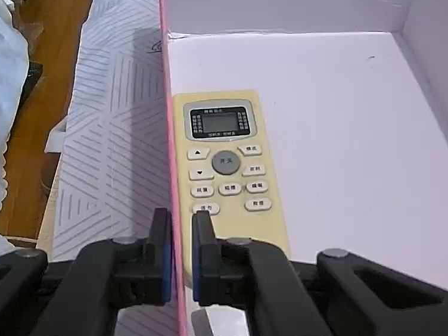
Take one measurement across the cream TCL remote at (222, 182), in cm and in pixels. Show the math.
Actual size ≈ 5.5 cm
Endpoints: (178, 186), (276, 179)
Size in pixels = √((276 - 178)² + (186 - 179)²) = 98 px
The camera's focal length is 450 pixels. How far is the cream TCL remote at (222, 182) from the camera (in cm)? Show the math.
Distance from the camera = focal length · actual size / size in pixels = 450 · 5.5 / 98 = 25.3 cm
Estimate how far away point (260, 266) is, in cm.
8.8
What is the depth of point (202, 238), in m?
0.110
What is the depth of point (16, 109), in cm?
112.2
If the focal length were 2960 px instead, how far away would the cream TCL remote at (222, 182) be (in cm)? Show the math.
Distance from the camera = focal length · actual size / size in pixels = 2960 · 5.5 / 98 = 166.1 cm
